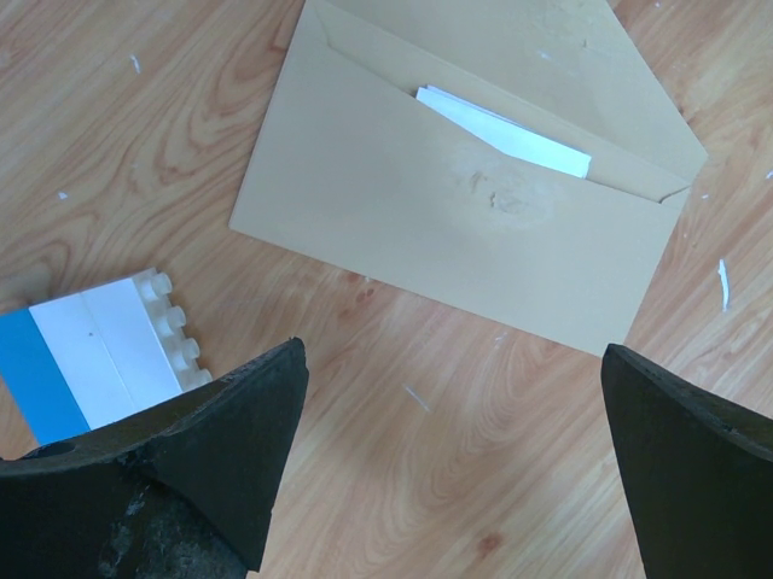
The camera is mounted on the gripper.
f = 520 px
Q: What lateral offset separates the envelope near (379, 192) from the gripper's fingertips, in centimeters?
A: Left by 3.7 centimeters
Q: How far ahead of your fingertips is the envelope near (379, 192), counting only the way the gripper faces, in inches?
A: About 4.6 inches
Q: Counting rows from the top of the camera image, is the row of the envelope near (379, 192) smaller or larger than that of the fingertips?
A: Smaller
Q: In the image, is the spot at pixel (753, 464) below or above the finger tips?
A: Below
